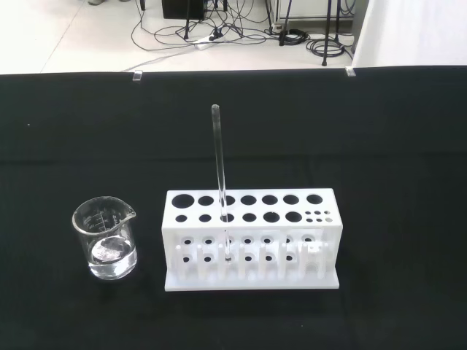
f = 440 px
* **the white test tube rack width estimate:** 131 mm
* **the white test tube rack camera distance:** 564 mm
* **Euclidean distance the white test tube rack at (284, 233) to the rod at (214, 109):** 189 mm
